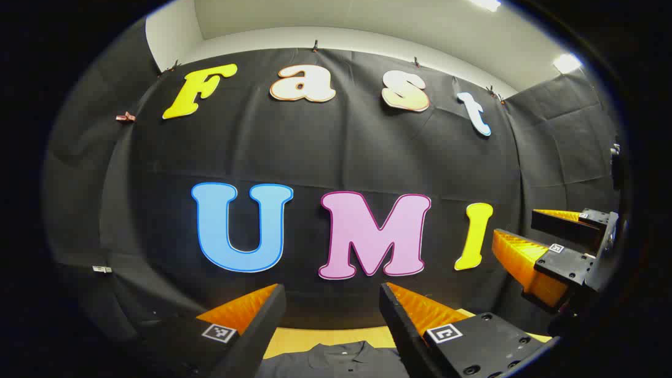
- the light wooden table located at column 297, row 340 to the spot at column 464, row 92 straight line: 55.2 inches
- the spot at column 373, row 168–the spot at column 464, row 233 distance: 17.2 inches
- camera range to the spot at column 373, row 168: 23.6 inches
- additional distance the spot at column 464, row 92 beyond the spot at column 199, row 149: 5.1 inches
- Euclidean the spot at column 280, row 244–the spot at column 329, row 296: 10.0 inches
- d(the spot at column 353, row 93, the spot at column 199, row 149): 23.1 inches
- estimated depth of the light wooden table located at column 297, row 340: 20.5 inches
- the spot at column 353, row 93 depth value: 24.9 inches
